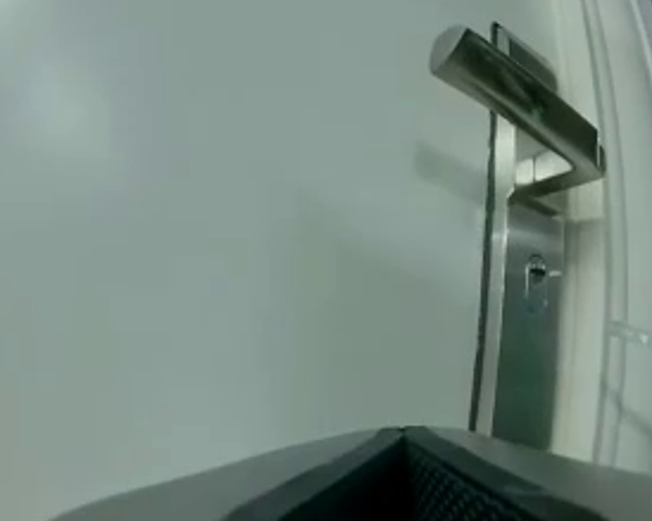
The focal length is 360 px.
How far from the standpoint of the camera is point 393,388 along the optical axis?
0.174 meters

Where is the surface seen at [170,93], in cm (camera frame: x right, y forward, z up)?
(-7.3, 15.5, 7.5)

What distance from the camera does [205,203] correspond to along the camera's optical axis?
15.7 cm

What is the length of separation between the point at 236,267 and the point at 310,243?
0.035 meters

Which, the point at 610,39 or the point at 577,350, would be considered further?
the point at 610,39

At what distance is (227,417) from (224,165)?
0.110m

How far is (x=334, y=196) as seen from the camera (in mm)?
176

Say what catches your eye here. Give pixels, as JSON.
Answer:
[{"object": "white door", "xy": [67, 198]}]

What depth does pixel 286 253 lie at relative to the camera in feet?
0.545

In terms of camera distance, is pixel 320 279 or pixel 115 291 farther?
pixel 320 279

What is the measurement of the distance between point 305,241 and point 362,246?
0.029 metres

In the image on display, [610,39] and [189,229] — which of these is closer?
[189,229]

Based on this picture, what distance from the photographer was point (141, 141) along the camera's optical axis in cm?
15.0

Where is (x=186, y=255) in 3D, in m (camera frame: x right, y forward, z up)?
(-0.059, 0.152, 0.002)

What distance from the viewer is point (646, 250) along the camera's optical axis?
0.678 feet

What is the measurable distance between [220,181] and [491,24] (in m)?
0.241

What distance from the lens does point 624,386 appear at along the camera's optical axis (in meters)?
0.189

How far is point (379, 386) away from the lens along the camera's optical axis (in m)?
0.172
